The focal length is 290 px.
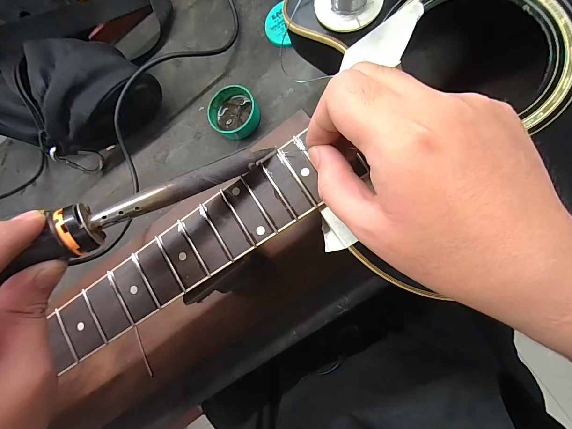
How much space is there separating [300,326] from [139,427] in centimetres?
24.8

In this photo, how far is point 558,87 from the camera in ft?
0.644

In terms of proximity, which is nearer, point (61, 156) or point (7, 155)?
point (61, 156)

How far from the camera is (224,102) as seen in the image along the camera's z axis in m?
0.369

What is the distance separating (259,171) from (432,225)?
13.4cm

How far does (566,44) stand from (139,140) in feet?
1.474

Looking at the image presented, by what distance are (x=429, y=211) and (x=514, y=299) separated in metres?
0.056

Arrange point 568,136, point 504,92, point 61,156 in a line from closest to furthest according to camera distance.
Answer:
point 568,136
point 504,92
point 61,156

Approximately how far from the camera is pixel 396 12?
22.5 centimetres

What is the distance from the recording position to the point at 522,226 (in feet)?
0.397

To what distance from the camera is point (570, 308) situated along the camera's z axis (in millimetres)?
126

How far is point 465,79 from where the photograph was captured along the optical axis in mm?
302

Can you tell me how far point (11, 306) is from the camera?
0.152 m

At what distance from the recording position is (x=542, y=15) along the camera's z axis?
20.3 centimetres

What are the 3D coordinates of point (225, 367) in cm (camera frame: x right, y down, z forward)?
(-7.0, 17.9, 33.6)

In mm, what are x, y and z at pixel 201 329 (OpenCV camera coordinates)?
(-97, 131, 327)

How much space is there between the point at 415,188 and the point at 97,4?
20.49 inches

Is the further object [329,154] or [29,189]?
[29,189]

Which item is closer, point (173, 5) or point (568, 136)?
point (568, 136)

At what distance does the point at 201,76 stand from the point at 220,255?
295 millimetres

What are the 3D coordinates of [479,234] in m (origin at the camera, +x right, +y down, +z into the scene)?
(0.081, 0.009, 0.120)

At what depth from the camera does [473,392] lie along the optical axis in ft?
0.729

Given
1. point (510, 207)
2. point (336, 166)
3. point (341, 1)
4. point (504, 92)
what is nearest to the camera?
point (510, 207)
